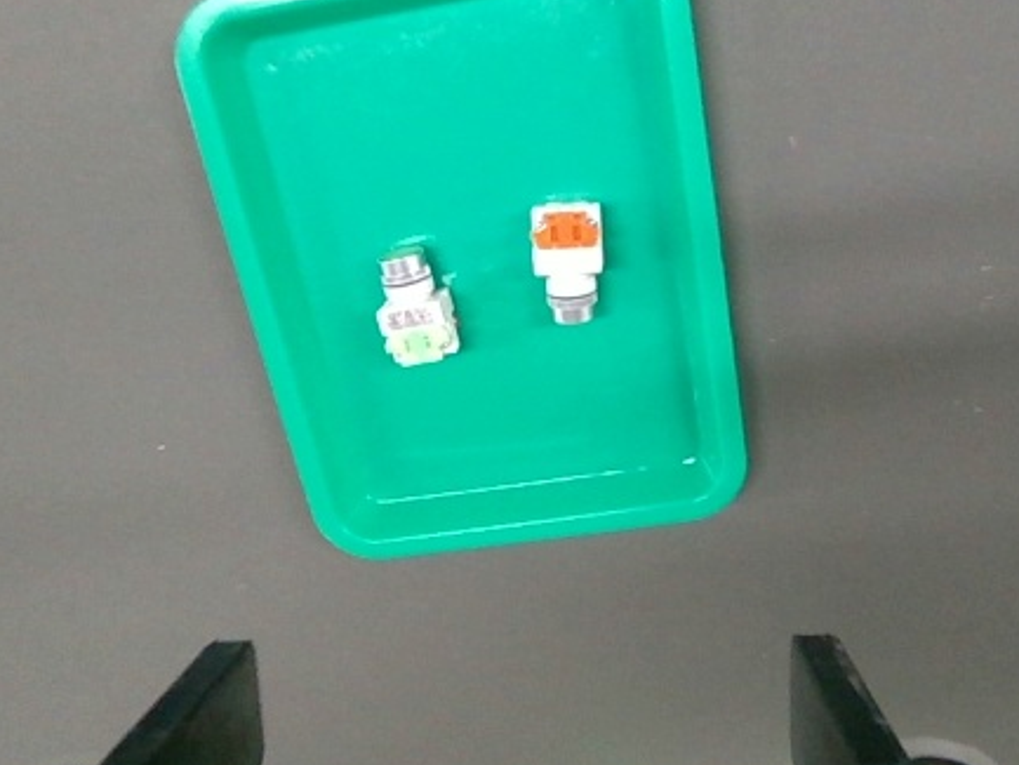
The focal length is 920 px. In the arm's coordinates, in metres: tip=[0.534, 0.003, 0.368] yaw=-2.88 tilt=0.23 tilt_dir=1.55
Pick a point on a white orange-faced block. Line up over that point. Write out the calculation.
White orange-faced block: pixel (565, 250)
Where the gripper would land: (609, 260)
Gap right in the image ≈ -0.023 m
Gap up in the image ≈ 0.012 m
Image right, in the arm's axes = (cos(yaw), sin(yaw)) = (cos(-2.88), sin(-2.88)) = (-0.966, -0.259)
Image up, in the arm's axes = (-sin(yaw), cos(yaw)) = (0.259, -0.966)
Move = gap right * image right + gap up * image up = -0.023 * (-0.966, -0.259) + 0.012 * (0.259, -0.966) = (0.025, -0.006) m
New position = tip + move = (0.534, 0.003) + (0.025, -0.006) = (0.559, -0.003) m
Length of the move = sqrt(0.025^2 + (-0.006)^2) = 0.026 m
Lined up to begin with (within 0.02 m)? 0.026 >= 0.02, so no
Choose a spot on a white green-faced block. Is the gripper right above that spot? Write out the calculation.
White green-faced block: pixel (417, 316)
Where the gripper would land: (609, 260)
Gap right in the image ≈ -0.106 m
Gap up in the image ≈ -0.024 m
Image right, in the arm's axes = (cos(yaw), sin(yaw)) = (cos(-2.88), sin(-2.88)) = (-0.966, -0.259)
Image up, in the arm's axes = (-sin(yaw), cos(yaw)) = (0.259, -0.966)
Move = gap right * image right + gap up * image up = -0.106 * (-0.966, -0.259) + (-0.024) * (0.259, -0.966) = (0.096, 0.051) m
New position = tip + move = (0.534, 0.003) + (0.096, 0.051) = (0.630, 0.054) m
Length of the move = sqrt(0.096^2 + 0.051^2) = 0.109 m
Lined up (within 0.02 m)? 0.109 >= 0.02, so no
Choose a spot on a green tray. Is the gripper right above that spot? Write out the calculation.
Green tray: pixel (533, 85)
Where the gripper would land: (609, 260)
Gap right in the image ≈ -0.040 m
Gap up in the image ≈ 0.097 m
Image right, in the arm's axes = (cos(yaw), sin(yaw)) = (cos(-2.88), sin(-2.88)) = (-0.966, -0.259)
Image up, in the arm's axes = (-sin(yaw), cos(yaw)) = (0.259, -0.966)
Move = gap right * image right + gap up * image up = -0.040 * (-0.966, -0.259) + 0.097 * (0.259, -0.966) = (0.064, -0.083) m
New position = tip + move = (0.534, 0.003) + (0.064, -0.083) = (0.598, -0.080) m
Length of the move = sqrt(0.064^2 + (-0.083)^2) = 0.105 m
Lined up (within 0.02 m)? 0.105 >= 0.02, so no
